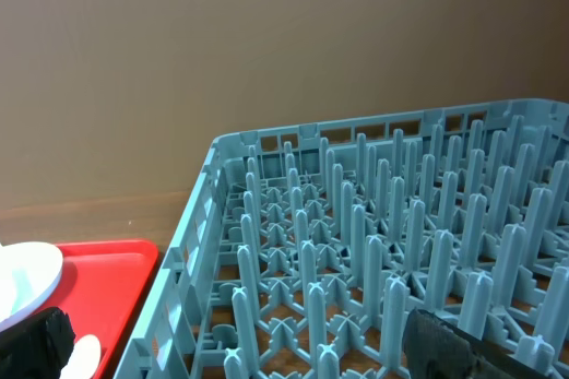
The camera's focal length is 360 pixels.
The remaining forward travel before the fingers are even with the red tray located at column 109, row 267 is 30.4 centimeters.
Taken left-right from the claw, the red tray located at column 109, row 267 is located 16.4 centimeters left.
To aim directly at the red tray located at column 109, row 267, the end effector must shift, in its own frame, down.
